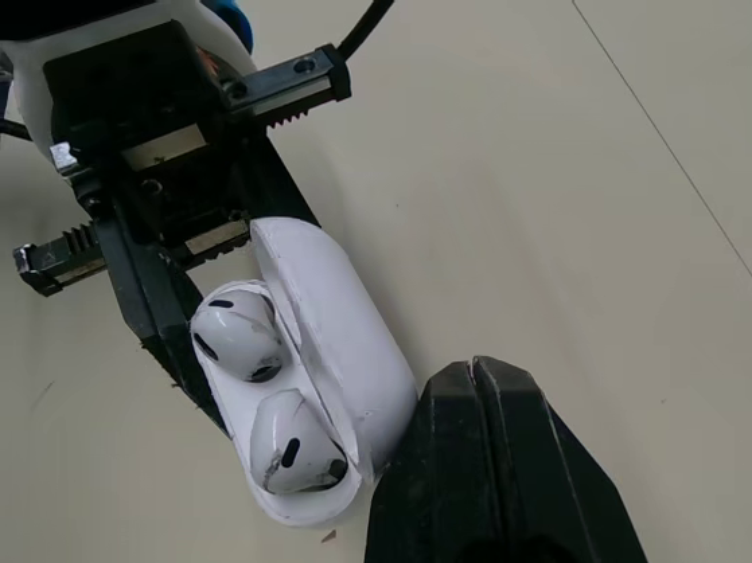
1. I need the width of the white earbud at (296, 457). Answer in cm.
1.4 cm
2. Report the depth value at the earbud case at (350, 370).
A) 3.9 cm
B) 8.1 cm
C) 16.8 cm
B)
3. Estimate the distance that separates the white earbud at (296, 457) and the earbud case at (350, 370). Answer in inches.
0.7 in
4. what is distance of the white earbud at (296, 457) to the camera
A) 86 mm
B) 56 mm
A)
